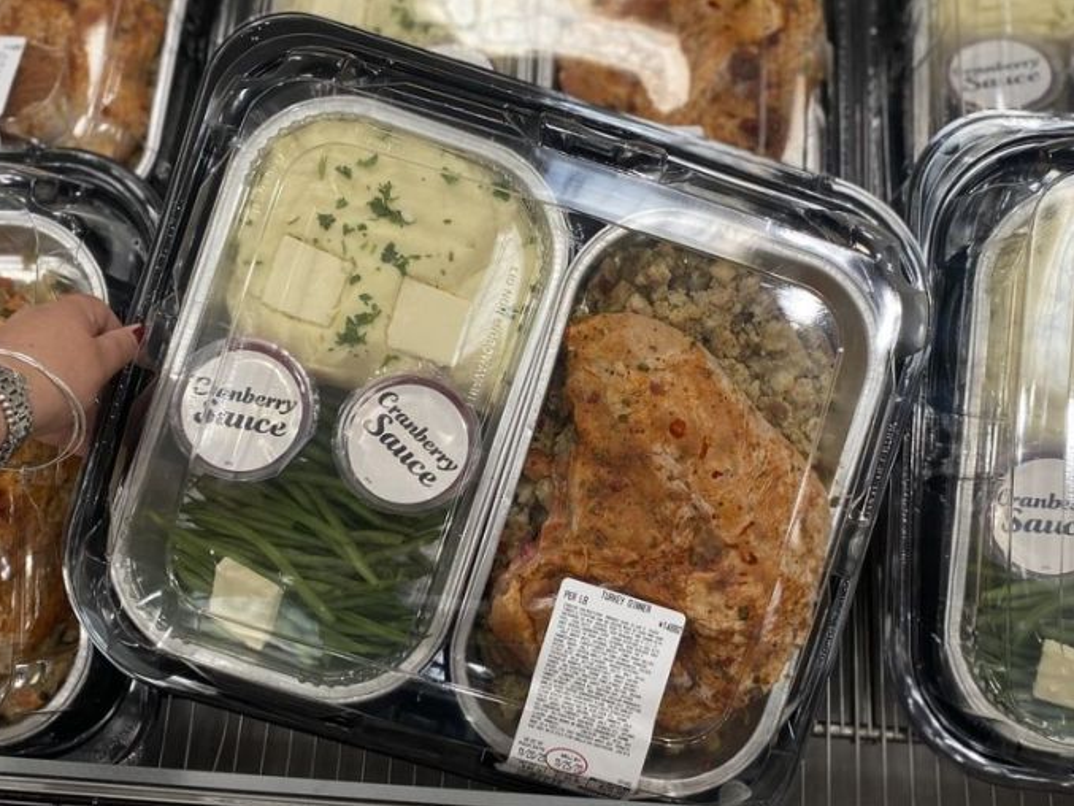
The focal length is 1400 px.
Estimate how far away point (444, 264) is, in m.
0.73
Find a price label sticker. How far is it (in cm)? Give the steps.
Position in the image: (597, 690)
Edge pixels: (565, 784), (627, 595)
Span in pixels = sqrt((627 - 565)^2 + (784 - 595)^2) = 199 px
True span: about 9.8 cm
Depth = focal length * true span / span in pixels = 1400 * 9.8 / 199 = 68.9 cm
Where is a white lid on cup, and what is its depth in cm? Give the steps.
Position in the image: (245, 408)
Edge pixels: (178, 399), (318, 421)
Span in pixels = sqrt((318 - 178)^2 + (421 - 399)^2) = 142 px
True span: about 7.2 cm
Depth = focal length * true span / span in pixels = 1400 * 7.2 / 142 = 71.0 cm
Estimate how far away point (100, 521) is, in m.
0.73
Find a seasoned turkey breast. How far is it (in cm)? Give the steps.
Position in the image: (676, 516)
Edge pixels: (608, 314), (738, 708)
Span in pixels = sqrt((738 - 608)^2 + (708 - 314)^2) = 415 px
True span: about 20.8 cm
Depth = focal length * true span / span in pixels = 1400 * 20.8 / 415 = 70.2 cm
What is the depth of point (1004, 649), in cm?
73.0
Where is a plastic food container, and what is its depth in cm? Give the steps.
Position in the image: (481, 414)
Edge pixels: (156, 324), (865, 506)
Span in pixels = sqrt((865 - 156)^2 + (506 - 324)^2) = 732 px
True span: about 37.8 cm
Depth = focal length * true span / span in pixels = 1400 * 37.8 / 732 = 72.3 cm
